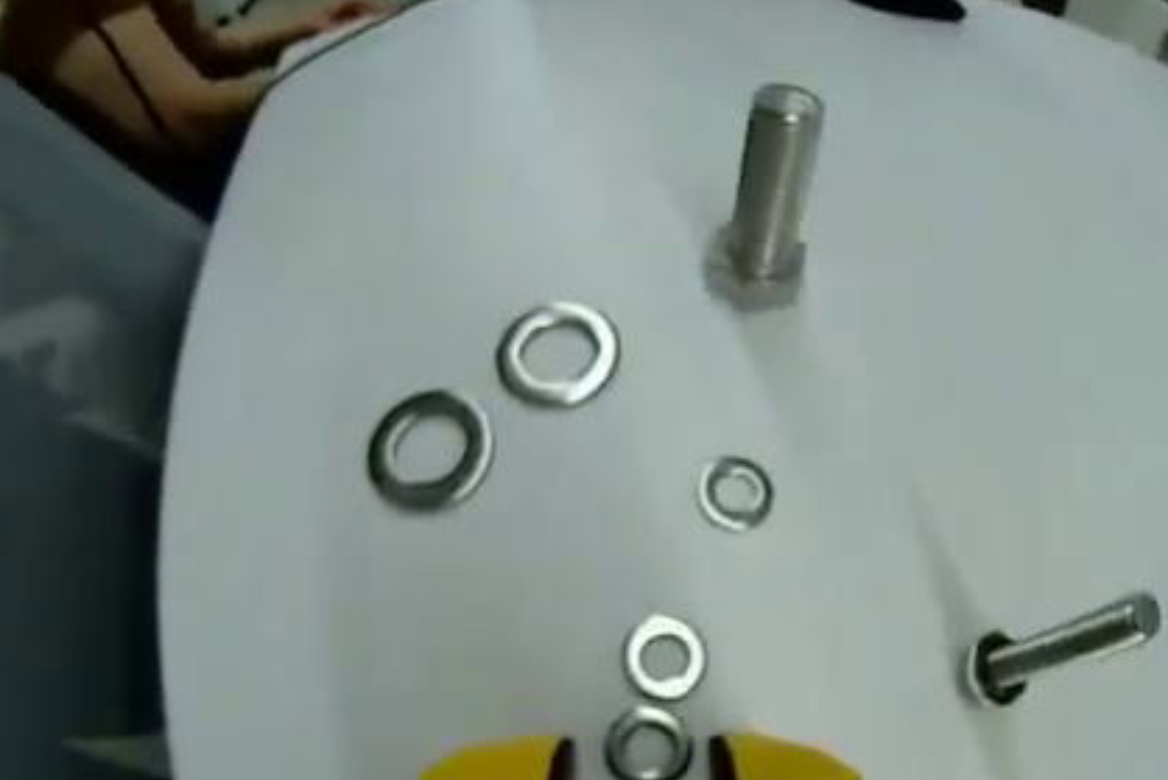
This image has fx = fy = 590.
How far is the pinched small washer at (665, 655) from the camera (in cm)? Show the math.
Actual size ≈ 2.0 cm
Edges: (665, 616), (665, 700)
Size in the image = 700 - 616 = 84 px
Depth = focal length × actual size / size in the image = 590 × 2.0 / 84 = 14.0 cm
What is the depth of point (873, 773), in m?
0.117
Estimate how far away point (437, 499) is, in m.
0.149
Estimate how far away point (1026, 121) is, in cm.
24.3
